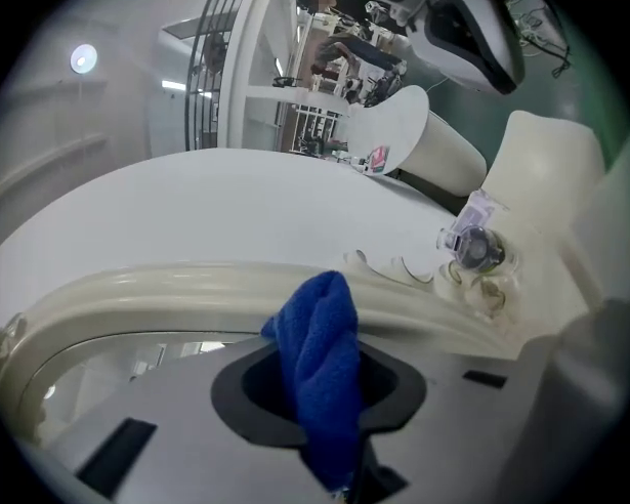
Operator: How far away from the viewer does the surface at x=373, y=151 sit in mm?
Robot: 900 millimeters
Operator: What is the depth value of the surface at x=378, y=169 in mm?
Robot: 871 millimeters
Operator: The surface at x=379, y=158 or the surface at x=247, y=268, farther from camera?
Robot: the surface at x=379, y=158
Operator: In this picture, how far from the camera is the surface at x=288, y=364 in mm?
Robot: 74 millimeters
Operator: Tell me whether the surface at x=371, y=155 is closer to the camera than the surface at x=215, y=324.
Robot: nope
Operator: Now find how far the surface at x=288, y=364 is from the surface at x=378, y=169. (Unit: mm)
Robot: 1070 millimeters
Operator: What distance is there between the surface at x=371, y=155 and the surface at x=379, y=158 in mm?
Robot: 125 millimeters
